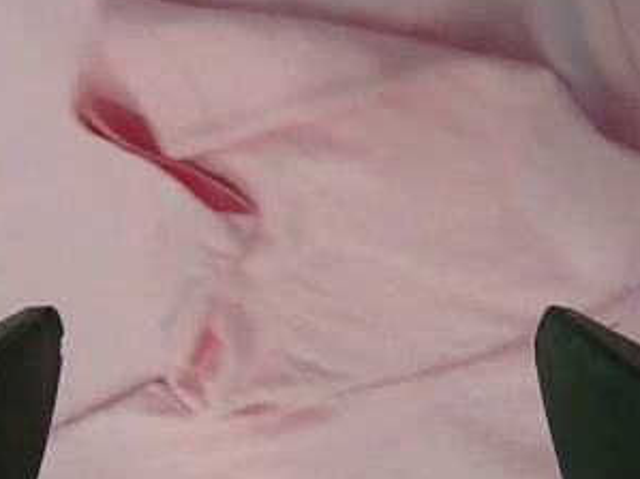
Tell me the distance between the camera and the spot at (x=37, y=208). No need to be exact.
340 millimeters
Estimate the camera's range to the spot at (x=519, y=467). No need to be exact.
280 millimeters
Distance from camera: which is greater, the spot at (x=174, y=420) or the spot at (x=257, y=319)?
the spot at (x=174, y=420)
